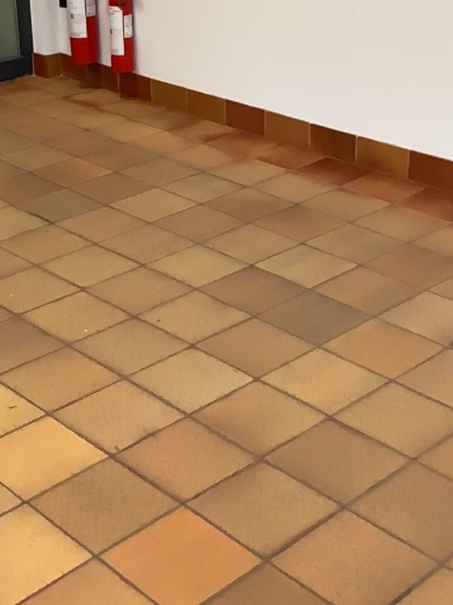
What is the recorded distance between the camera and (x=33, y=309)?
325 centimetres

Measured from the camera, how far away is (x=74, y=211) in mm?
3941

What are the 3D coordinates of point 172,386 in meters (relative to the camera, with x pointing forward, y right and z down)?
(2.88, -0.14, 0.22)

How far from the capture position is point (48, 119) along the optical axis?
487 centimetres

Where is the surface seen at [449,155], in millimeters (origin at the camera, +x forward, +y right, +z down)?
(4139, 839, -555)

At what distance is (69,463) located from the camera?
258 cm

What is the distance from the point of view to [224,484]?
8.27 feet

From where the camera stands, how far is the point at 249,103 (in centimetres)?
479

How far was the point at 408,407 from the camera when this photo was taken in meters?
2.81

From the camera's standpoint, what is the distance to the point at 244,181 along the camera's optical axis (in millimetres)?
4222

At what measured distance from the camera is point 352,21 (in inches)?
166

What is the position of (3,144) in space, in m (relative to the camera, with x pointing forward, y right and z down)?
(4.57, -0.95, -0.67)
